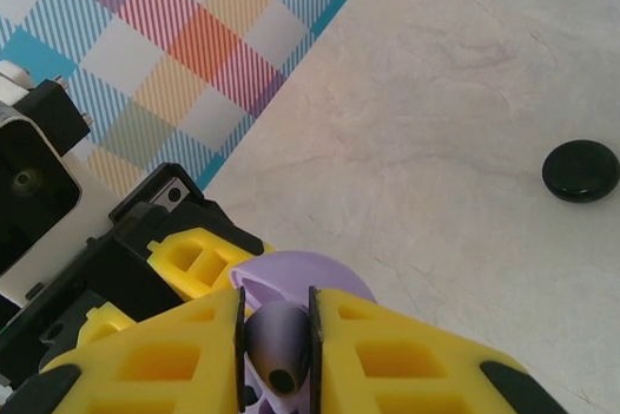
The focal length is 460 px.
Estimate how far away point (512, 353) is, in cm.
32.3
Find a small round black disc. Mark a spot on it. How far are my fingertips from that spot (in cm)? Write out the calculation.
Where the fingertips would meet: pixel (277, 314), depth: about 9.3 cm
Small round black disc: pixel (580, 170), depth: about 33.5 cm
Ahead = object depth - fingertip depth = 33.5 - 9.3 = 24.2 cm
Right of the fingertips: about 22.5 cm
Down from the fingertips: about -1.3 cm
Total distance = sqrt(ahead^2 + right^2 + down^2) = sqrt(24.2^2 + 22.5^2 + (-1.3)^2) = 33.1 cm
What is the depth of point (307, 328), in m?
0.08
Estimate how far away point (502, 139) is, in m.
0.41
